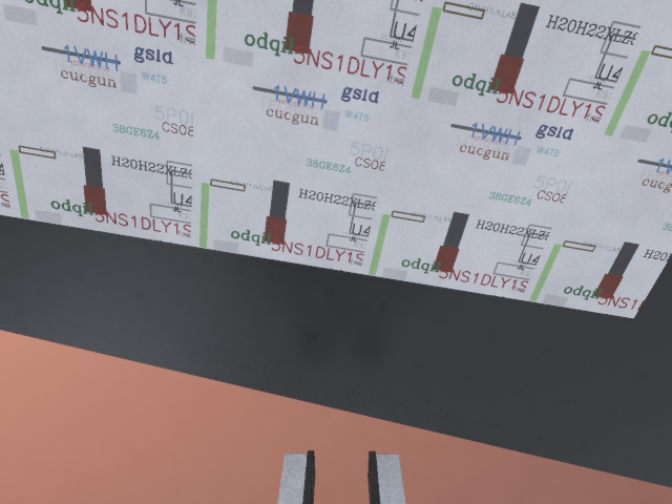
Of the surface at [528, 348] and the surface at [306, 440], the lower depth value goes to the surface at [528, 348].
Of the surface at [420, 82] and the surface at [221, 278], the camera is farther from the surface at [221, 278].
The camera depth at the surface at [526, 110] is 0.104 meters.
Comparing the surface at [584, 338] and the surface at [202, 424], the smaller distance from the camera belongs to the surface at [584, 338].
Measured in 3D, the distance from the surface at [584, 338] to the surface at [221, 278] is 0.121 meters.
Between the surface at [526, 110] and the surface at [420, 82], the distance is 0.029 meters.
